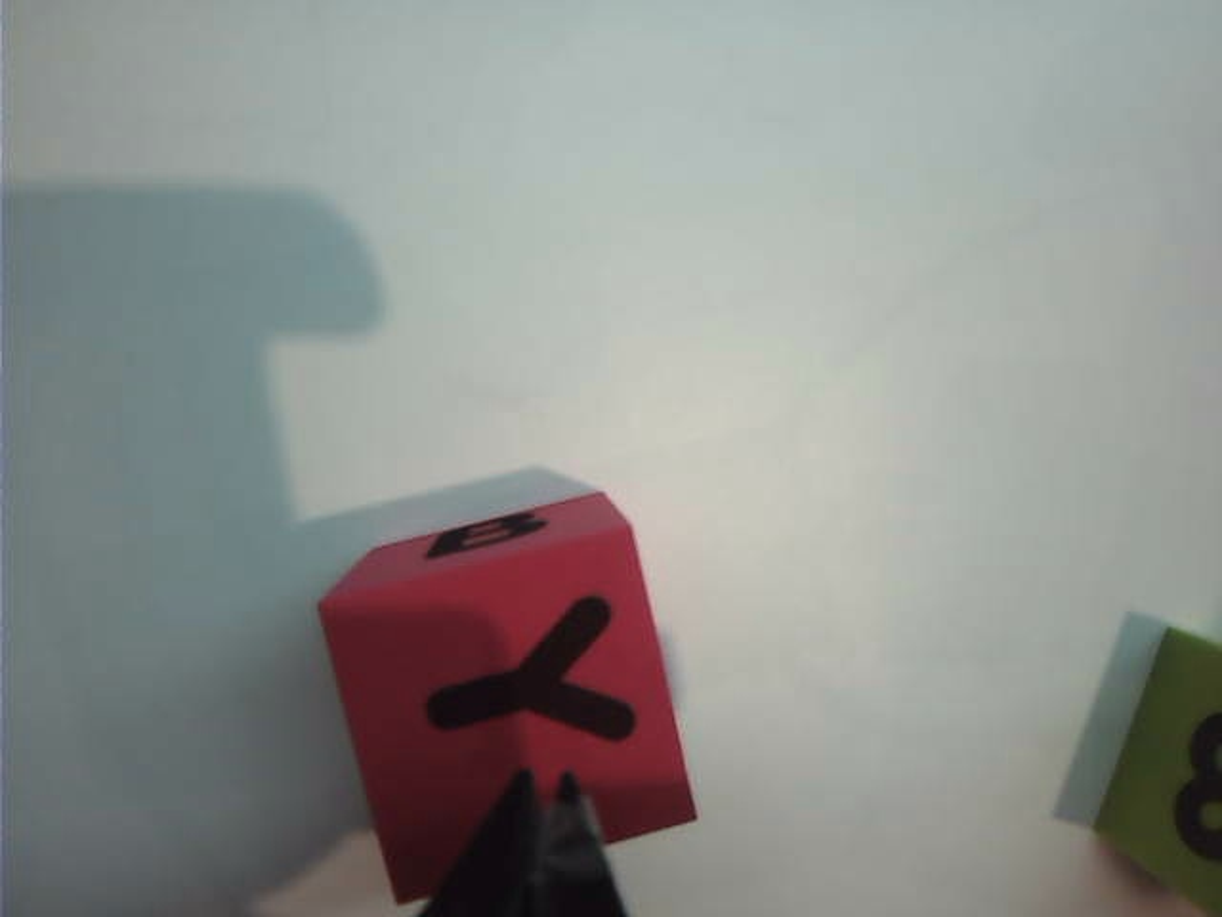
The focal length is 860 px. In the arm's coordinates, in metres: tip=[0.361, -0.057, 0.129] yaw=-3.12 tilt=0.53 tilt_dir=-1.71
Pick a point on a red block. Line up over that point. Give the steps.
Red block: pixel (493, 644)
Where the gripper would land: (543, 702)
Offset right in the picture ~ -0.009 m
Offset up in the picture ~ 0.009 m
Picture right, in the arm's axes = (cos(yaw), sin(yaw)) = (cos(-3.12), sin(-3.12)) = (-1.000, -0.022)
Picture up, in the arm's axes = (-sin(yaw), cos(yaw)) = (0.022, -1.000)
Move = offset right * picture right + offset up * picture up = -0.009 * (-1.000, -0.022) + 0.009 * (0.022, -1.000) = (0.009, -0.009) m
Target = tip + move = (0.361, -0.057) + (0.009, -0.009) = (0.370, -0.066) m
Distance to move = sqrt(0.009**2 + (-0.009)**2) = 0.013 m
Lined up before the move (within 0.02 m)? 0.013 < 0.02, so yes
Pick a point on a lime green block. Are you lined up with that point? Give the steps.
Lime green block: pixel (1159, 816)
Where the gripper would land: (543, 702)
Offset right in the picture ~ 0.134 m
Offset up in the picture ~ -0.036 m
Picture right, in the arm's axes = (cos(yaw), sin(yaw)) = (cos(-3.12), sin(-3.12)) = (-1.000, -0.022)
Picture up, in the arm's axes = (-sin(yaw), cos(yaw)) = (0.022, -1.000)
Move = offset right * picture right + offset up * picture up = 0.134 * (-1.000, -0.022) + (-0.036) * (0.022, -1.000) = (-0.135, 0.033) m
Target = tip + move = (0.361, -0.057) + (-0.135, 0.033) = (0.226, -0.024) m
Distance to move = sqrt((-0.135)**2 + 0.033**2) = 0.139 m
Lined up (within 0.02 m)? 0.139 >= 0.02, so no
